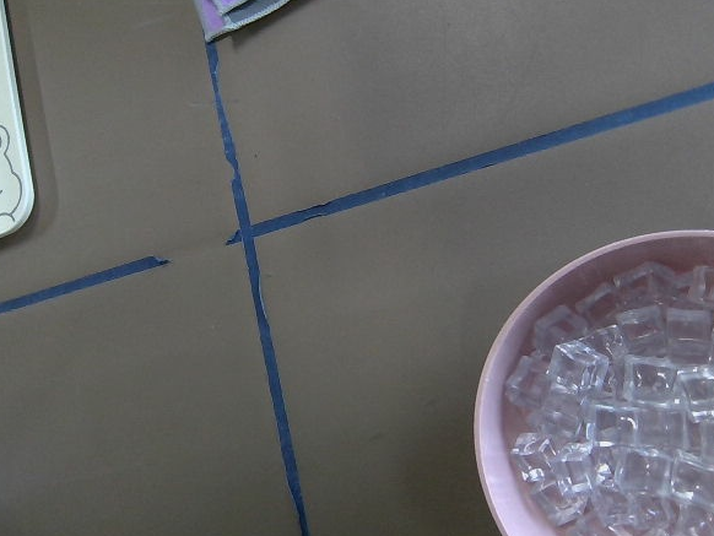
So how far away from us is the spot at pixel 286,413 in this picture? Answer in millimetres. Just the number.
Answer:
428
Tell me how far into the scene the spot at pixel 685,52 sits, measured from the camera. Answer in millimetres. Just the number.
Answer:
359
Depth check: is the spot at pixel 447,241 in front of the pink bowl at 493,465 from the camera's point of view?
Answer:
No.
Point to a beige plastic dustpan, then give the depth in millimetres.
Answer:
Not in frame.
